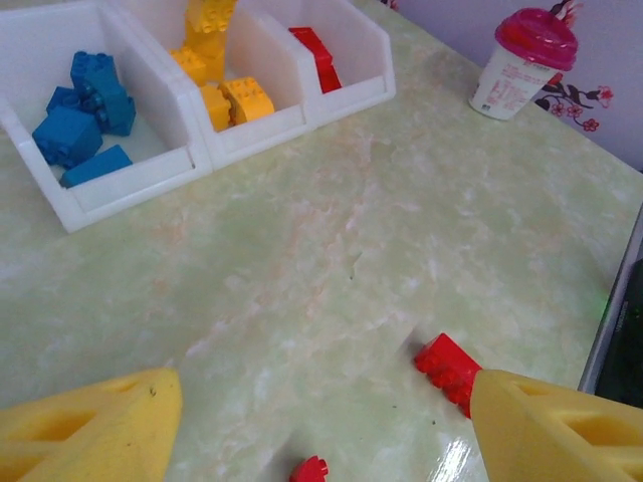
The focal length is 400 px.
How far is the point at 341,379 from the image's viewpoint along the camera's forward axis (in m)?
0.297

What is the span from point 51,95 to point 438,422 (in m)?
0.448

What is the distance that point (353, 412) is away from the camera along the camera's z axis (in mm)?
286

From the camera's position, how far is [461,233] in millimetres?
405

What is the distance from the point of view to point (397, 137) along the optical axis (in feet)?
1.519

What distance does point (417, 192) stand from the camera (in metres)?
0.422

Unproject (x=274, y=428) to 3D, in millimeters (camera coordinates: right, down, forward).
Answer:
(-32, 128, 269)

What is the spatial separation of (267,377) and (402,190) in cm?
23.7

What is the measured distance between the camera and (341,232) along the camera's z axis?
0.370 m

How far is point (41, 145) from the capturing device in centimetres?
31.0

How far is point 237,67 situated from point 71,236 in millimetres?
252

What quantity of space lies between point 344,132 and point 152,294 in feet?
0.882

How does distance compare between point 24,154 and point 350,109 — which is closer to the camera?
point 24,154

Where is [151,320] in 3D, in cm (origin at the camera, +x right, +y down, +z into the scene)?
(-12.5, 5.9, 28.8)

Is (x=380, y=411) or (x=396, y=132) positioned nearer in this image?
(x=380, y=411)

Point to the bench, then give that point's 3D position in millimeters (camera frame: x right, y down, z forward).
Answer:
(332, 231), at (10, -9, 368)

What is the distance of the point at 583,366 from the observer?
0.353 m

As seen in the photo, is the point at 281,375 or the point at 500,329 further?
the point at 500,329

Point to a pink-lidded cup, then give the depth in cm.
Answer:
(527,60), 44.7 cm
